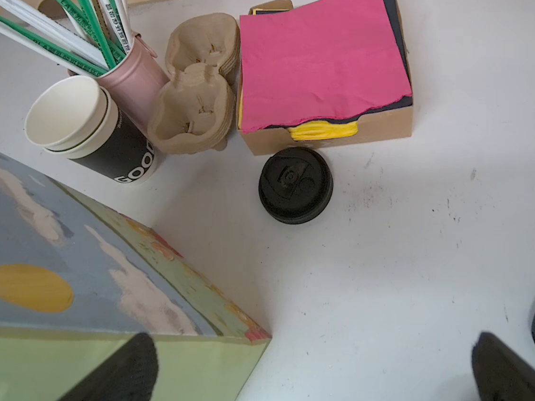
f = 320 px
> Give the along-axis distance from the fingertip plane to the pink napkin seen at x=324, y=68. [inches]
Approx. 13.8 inches.
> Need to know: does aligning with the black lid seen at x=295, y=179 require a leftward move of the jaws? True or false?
True.
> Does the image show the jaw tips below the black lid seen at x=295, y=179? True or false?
True.
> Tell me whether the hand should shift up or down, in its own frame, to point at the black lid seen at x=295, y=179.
Down.
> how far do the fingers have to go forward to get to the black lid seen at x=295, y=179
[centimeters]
Approx. 26.2 centimeters.
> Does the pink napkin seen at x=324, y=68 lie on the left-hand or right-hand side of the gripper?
Right.
